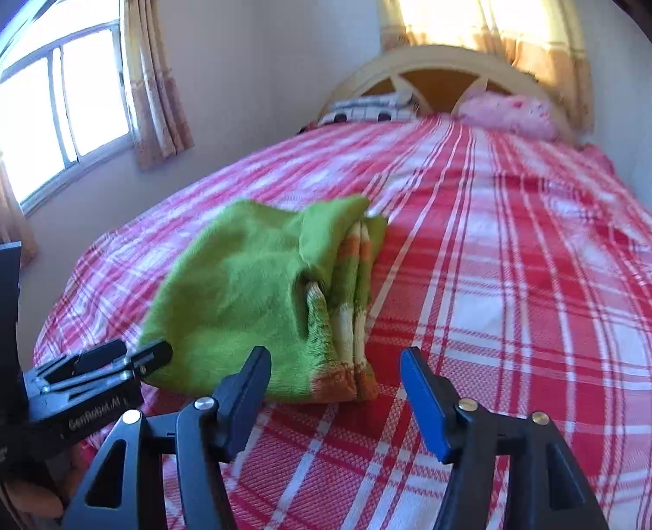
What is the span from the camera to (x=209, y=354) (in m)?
0.176

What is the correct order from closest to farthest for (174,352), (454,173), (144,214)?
(174,352) → (454,173) → (144,214)

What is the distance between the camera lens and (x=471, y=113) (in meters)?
1.097

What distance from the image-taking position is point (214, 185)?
28.90 inches

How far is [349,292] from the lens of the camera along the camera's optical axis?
180 mm

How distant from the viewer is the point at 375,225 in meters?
0.307

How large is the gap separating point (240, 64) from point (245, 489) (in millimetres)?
2376

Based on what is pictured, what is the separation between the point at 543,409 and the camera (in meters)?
0.109

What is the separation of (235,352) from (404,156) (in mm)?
626

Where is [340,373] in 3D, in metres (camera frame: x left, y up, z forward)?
(-0.008, -0.058, 0.135)

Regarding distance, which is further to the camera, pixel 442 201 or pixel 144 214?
pixel 144 214

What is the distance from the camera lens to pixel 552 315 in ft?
0.518

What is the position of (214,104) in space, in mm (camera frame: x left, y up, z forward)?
(800, 1164, 1529)

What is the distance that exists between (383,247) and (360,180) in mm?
252

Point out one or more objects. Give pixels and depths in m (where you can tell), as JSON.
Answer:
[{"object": "window", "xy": [60, 115]}, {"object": "sweater", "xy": [254, 296], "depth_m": 0.206}]

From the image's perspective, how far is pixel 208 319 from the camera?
0.667 ft

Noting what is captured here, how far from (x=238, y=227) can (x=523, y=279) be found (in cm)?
31.3

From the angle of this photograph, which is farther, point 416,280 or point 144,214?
point 144,214
